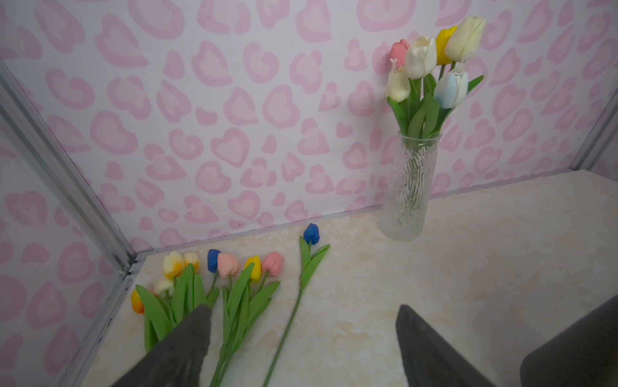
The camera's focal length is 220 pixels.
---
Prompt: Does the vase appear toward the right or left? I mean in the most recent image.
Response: right

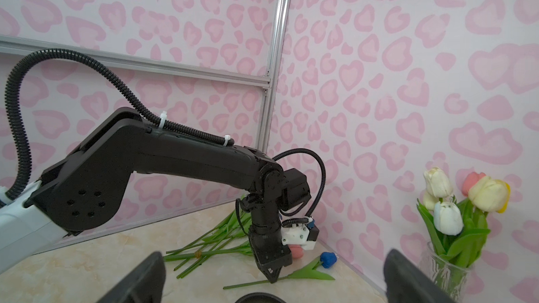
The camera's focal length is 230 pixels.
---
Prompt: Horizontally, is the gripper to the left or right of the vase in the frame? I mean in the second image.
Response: left

